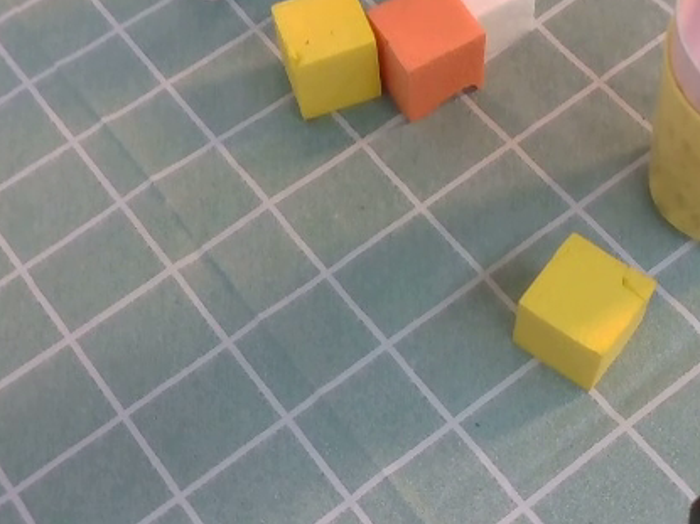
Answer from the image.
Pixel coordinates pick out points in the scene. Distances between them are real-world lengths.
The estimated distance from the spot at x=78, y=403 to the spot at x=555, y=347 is 0.181 m.
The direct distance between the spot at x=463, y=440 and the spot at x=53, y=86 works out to 0.242 m.
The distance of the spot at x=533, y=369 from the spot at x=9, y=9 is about 0.295 m.
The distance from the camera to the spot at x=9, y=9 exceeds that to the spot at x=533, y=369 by 0.104 m.
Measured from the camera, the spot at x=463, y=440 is 0.373 m away.
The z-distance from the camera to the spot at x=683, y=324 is 0.387 m.
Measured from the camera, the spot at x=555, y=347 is 0.367 m away.
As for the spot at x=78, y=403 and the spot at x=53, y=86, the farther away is the spot at x=53, y=86.
